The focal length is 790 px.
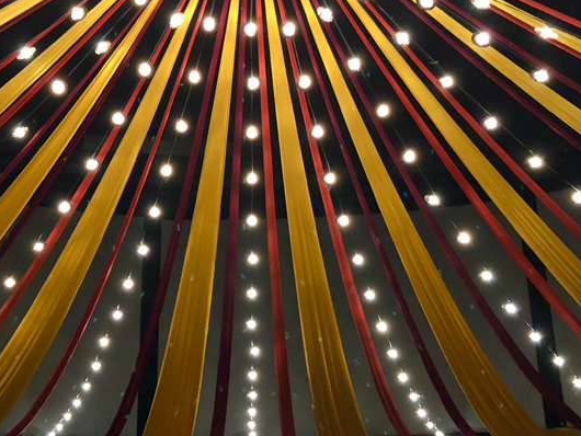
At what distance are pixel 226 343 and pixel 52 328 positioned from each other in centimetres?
148

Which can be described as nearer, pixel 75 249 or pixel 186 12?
pixel 186 12

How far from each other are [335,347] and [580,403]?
435 centimetres

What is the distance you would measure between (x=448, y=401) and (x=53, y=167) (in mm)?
3895

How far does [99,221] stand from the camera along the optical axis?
21.3 ft

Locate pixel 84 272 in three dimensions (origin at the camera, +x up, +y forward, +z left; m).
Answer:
(-0.45, 6.51, 1.71)

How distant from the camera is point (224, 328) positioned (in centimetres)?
688

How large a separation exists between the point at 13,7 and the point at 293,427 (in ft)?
13.6

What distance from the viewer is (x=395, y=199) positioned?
21.6ft

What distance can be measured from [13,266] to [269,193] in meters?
4.62

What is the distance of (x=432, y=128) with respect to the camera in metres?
9.52

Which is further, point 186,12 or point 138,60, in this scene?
point 138,60

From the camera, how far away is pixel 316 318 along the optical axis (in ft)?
22.4

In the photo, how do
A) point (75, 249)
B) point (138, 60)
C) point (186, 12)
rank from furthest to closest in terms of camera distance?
1. point (138, 60)
2. point (75, 249)
3. point (186, 12)

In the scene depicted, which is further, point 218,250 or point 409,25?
point 218,250

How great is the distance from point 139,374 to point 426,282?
257cm

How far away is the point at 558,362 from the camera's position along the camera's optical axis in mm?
8231

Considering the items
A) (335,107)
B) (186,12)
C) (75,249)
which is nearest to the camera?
(186,12)

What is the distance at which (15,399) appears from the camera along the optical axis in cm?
690

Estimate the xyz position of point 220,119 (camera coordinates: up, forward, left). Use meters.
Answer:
(0.79, 6.30, 0.56)

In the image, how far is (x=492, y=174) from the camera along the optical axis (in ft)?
20.8

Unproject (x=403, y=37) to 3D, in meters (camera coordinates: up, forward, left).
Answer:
(1.22, 5.36, -0.76)

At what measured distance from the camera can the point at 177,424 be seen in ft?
23.5
